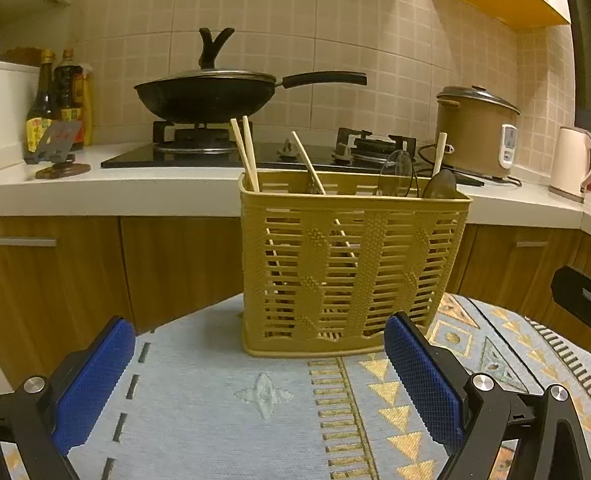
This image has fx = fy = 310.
Q: Check whether the distance from the camera to the spot at 479,150 is below 2 metres.
A: Yes
Q: Check whether the distance from the camera to the spot at 391,64 is below 2 metres.
A: Yes
Q: Check whether the distance from the camera to the spot at 380,373 is below 0.5 metres.
A: Yes
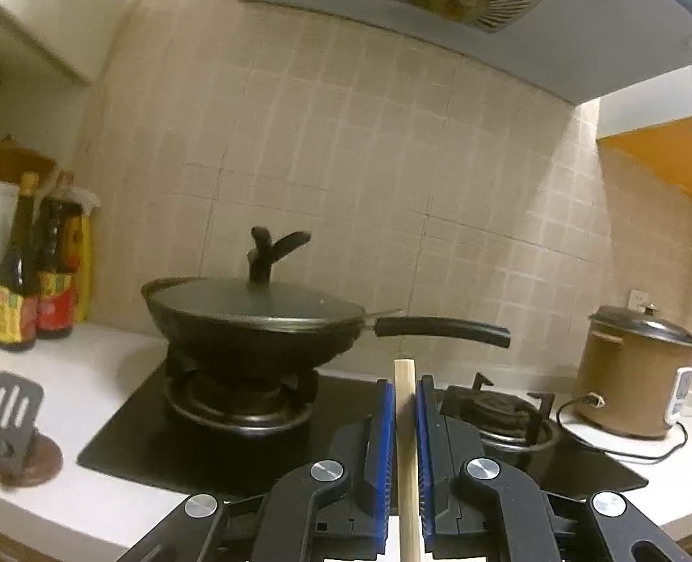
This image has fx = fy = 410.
Q: Check whether the distance from the camera to the spot at 210,376 is below 0.72 metres.
A: Yes
Q: Check whether the distance from the camera to the spot at 631,246 is below 1.9 metres.
A: Yes
Q: Check whether the distance from the camera to the spot at 386,369 is below 0.5 metres.
A: No
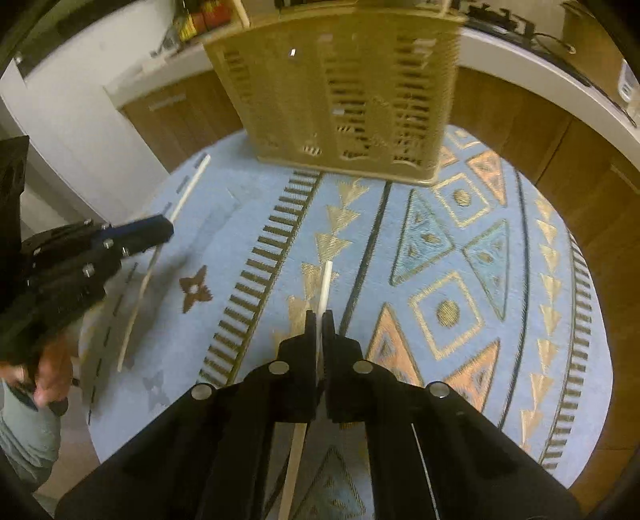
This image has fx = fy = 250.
Q: Check whether the distance from the camera to the spot at 208,291 is below 0.3 metres.
A: Yes
Q: Check whether the distance from the camera to the spot at 261,382 is below 0.1 metres.
A: Yes
Q: Check whether the distance from the camera to the spot at 130,241 is below 0.05 metres.
A: No
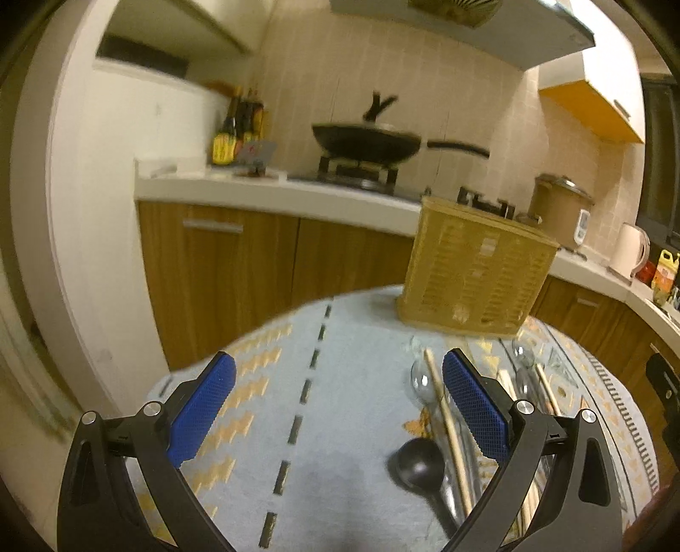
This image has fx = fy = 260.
Q: Check whether the distance from the camera to the spot at 454,269 is below 0.49 metres.
A: Yes
Q: Check whether the distance from the camera to the spot at 155,210 is below 0.8 metres.
A: Yes
Q: Check whether the distance from the camera to the spot at 543,154 is below 2 metres.
A: Yes
